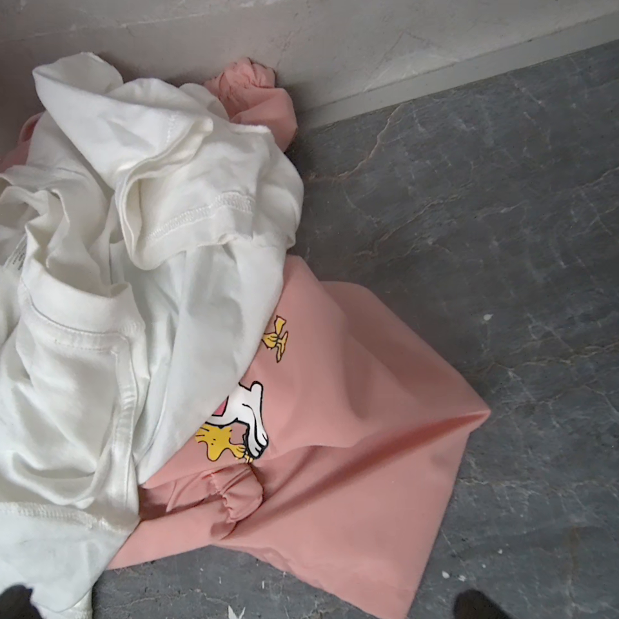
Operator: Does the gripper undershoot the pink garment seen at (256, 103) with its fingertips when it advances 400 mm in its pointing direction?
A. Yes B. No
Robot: B. No
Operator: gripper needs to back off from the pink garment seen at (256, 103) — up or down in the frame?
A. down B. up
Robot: A. down
